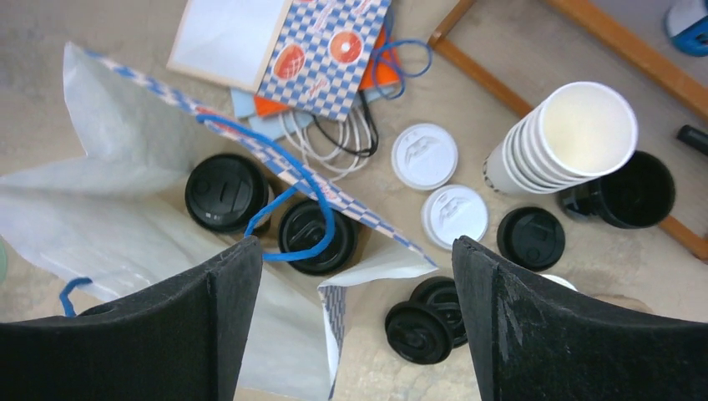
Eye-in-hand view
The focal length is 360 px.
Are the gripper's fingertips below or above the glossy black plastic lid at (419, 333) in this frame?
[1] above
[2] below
[1]
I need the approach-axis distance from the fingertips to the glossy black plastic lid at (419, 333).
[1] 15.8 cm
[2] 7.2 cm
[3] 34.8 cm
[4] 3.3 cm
[2]
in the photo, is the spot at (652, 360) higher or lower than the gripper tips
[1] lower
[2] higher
[1]
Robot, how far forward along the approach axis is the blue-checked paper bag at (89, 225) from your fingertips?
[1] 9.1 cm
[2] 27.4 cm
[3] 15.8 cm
[1]
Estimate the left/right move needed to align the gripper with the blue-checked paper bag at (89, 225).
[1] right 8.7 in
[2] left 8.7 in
[2]
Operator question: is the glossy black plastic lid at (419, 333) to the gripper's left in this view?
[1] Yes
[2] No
[2]
